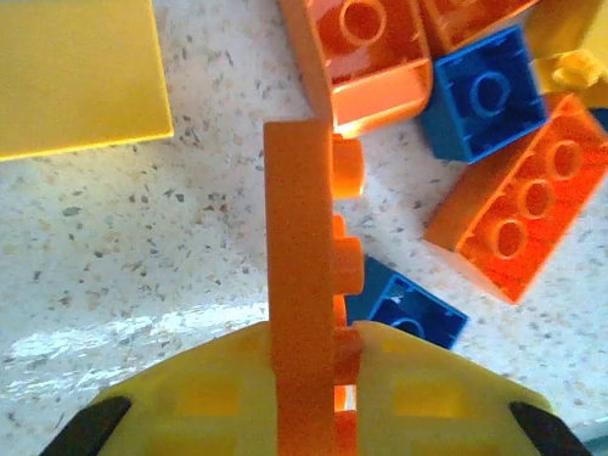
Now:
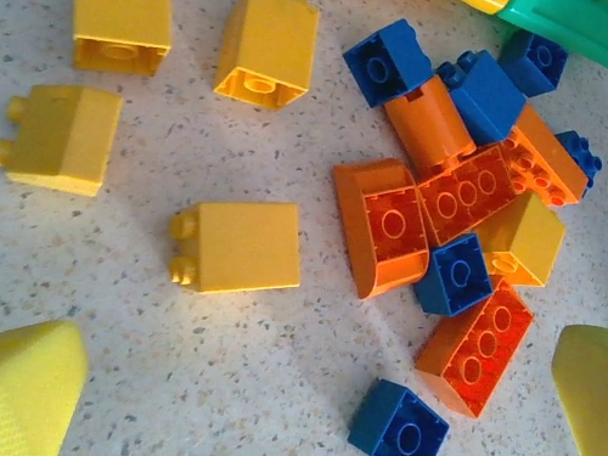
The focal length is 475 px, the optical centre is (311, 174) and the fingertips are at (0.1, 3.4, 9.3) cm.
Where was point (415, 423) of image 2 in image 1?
[414, 318]
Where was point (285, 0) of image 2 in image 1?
out of view
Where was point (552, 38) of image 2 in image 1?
out of view
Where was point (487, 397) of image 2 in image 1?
[533, 273]
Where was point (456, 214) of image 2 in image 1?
out of view
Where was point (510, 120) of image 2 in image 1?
out of view
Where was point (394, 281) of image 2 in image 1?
[374, 115]
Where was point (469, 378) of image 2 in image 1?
[505, 250]
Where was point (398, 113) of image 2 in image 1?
out of view
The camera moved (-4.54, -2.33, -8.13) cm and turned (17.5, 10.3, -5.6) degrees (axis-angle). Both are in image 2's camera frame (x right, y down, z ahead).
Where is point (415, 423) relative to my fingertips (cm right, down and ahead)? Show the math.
Match in image 1: (414, 318)
Lens distortion: small
With the camera's turn undone = (414, 318) rotated by (-17.5, -10.3, 5.6) degrees = (312, 500)
Disparity in x = 312 - 415 = -103 px
Pixels from centre = 312 - 311 = 1 px
Depth = (focal length * move right - pixels from centre * move ahead) / disparity = (475 * (-4.54) - 1 * (-8.13)) / (-103) = (-2156.5 - (-8.13)) / (-103) = -2148.37 / (-103) = 20.9 cm
Right of the camera = (x - centre x) * depth / focal length = (415 - 311) * 20.9 / 475 = 4.6 cm
Down from the camera = (y - centre y) * depth / focal length = (423 - 174) * 20.9 / 475 = 11.0 cm
Offset = (right, down, depth) - fingertips = (4.6, 11.0, 20.9) - (0.1, 3.4, 9.3) = (4.5, 7.6, 11.6) cm
Between the fingers? no
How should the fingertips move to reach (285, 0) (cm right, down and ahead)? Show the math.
Match in image 1: out of view, so can't triangulate
Estimated depth ≈ 19.4 cm
Right of the camera = (x - centre x) * depth / focal length = (285 - 311) * 19.4 / 475 = -1.1 cm
Down from the camera = (y - centre y) * depth / focal length = (0 - 174) * 19.4 / 475 = -7.1 cm
Offset = (right, down, depth) - fingertips = (-1.1, -7.1, 19.4) - (0.1, 3.4, 9.3) = (-1.2, -10.5, 10.1) cm
Between the fingers? no
